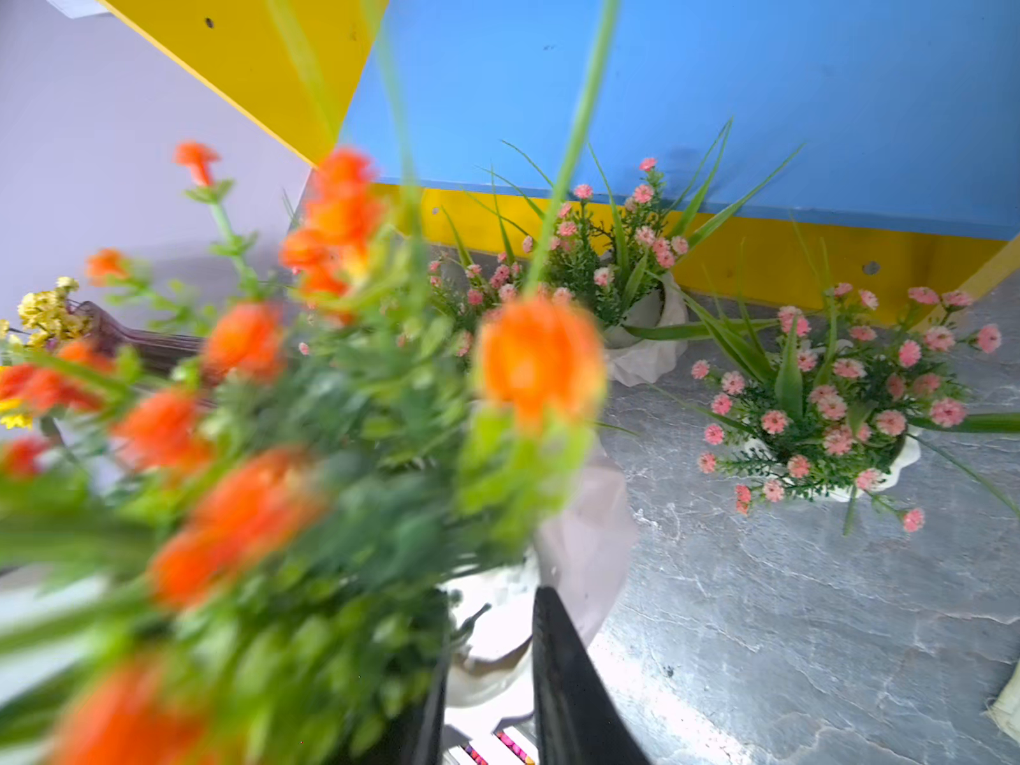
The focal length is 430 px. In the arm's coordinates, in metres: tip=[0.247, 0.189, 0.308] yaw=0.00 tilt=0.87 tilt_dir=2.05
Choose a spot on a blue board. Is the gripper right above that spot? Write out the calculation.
Blue board: pixel (917, 91)
Going straight down, the gripper lands at: (662, 536)
Offset right in the picture: about 0.151 m
Offset up in the picture: about 0.198 m
Picture right, in the arm's axes = (cos(yaw), sin(yaw)) = (cos(0.00), sin(0.00)) = (1.000, 0.000)
Picture up, in the arm's axes = (-sin(yaw), cos(yaw)) = (0.000, 1.000)
Move = offset right * picture right + offset up * picture up = 0.151 * (1.000, 0.000) + 0.198 * (0.000, 1.000) = (0.151, 0.198) m
Goal = tip + move = (0.247, 0.189) + (0.151, 0.198) = (0.398, 0.387) m
Distance to move = sqrt(0.151^2 + 0.198^2) = 0.249 m
Lined up (within 0.02 m)? 0.249 >= 0.02, so no
